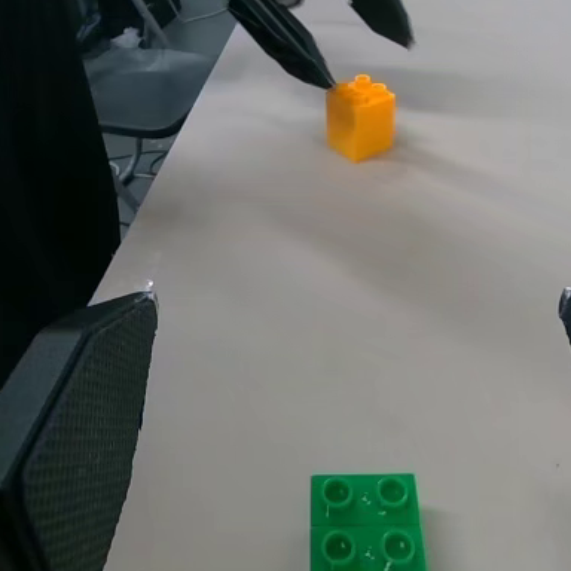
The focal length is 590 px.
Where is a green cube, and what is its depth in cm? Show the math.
Location: (366, 539)
Edges: (310, 539), (424, 539)
Size in the image = 424 − 310 = 114 px
True size ≈ 3.1 cm
Distance from the camera = focal length × true size / size in the image = 590 × 3.1 / 114 = 16.0 cm
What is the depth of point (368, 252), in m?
0.296
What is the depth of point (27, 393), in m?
0.065
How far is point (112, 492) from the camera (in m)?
0.077
